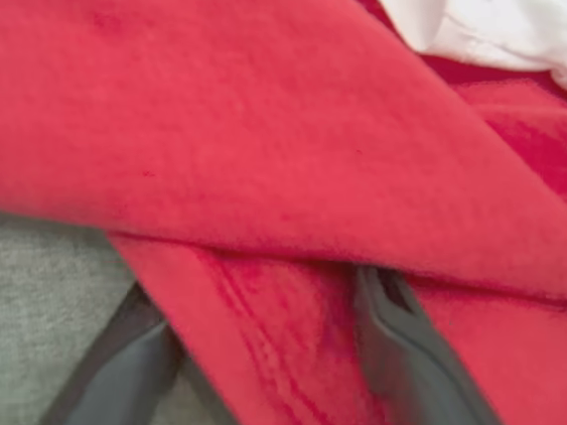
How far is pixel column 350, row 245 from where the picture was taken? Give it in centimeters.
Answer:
8.7cm.
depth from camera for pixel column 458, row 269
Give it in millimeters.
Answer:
93mm.
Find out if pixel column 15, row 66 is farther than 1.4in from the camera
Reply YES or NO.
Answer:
YES.
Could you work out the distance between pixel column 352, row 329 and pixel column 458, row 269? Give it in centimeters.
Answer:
2.3cm.
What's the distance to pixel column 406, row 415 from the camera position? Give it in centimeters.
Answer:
7.3cm.
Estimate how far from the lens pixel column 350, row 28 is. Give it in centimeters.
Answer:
9.5cm.
